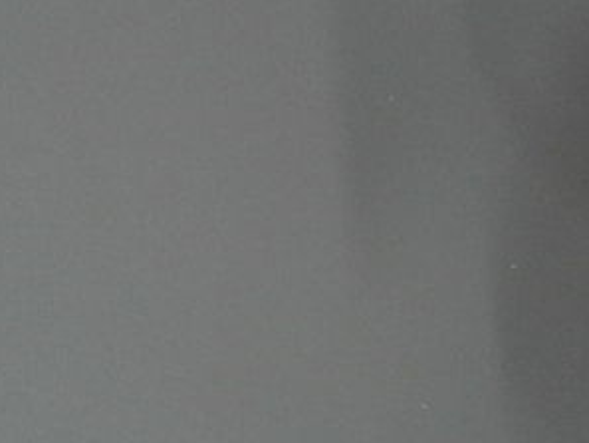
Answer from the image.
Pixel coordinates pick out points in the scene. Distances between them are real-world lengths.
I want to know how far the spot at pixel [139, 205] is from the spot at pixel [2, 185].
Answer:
Roughly 44 millimetres.
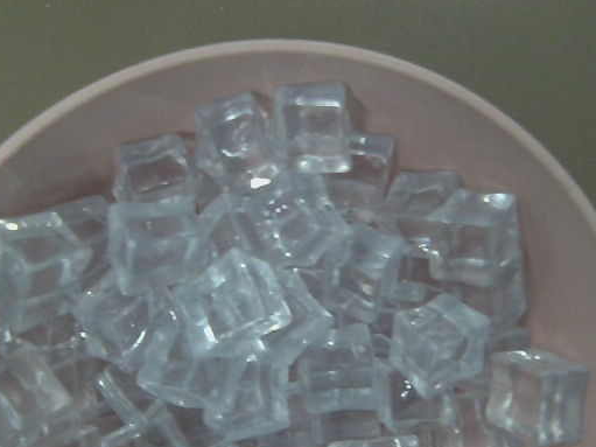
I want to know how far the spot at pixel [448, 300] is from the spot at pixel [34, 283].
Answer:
Roughly 124 millimetres.
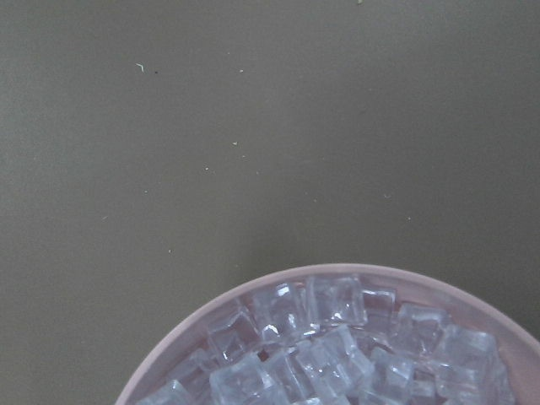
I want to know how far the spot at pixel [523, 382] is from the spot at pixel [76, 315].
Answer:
Roughly 252 millimetres.
